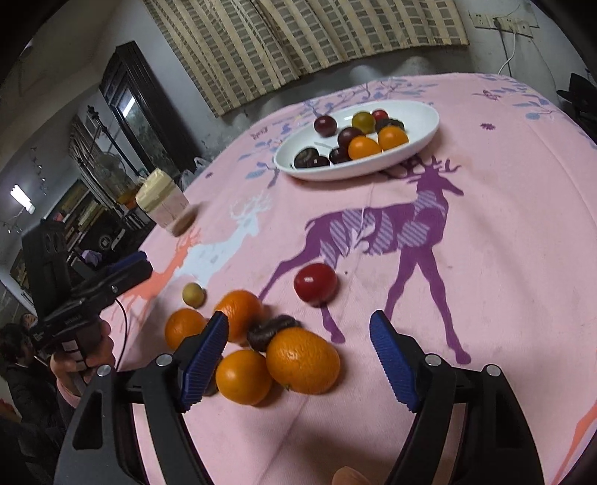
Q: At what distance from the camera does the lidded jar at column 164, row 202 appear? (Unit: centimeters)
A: 35.0 centimeters
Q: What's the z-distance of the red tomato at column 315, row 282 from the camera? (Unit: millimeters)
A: 159 millimeters
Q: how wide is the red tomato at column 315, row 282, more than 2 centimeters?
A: yes
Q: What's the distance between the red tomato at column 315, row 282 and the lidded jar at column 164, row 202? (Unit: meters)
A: 0.334 meters
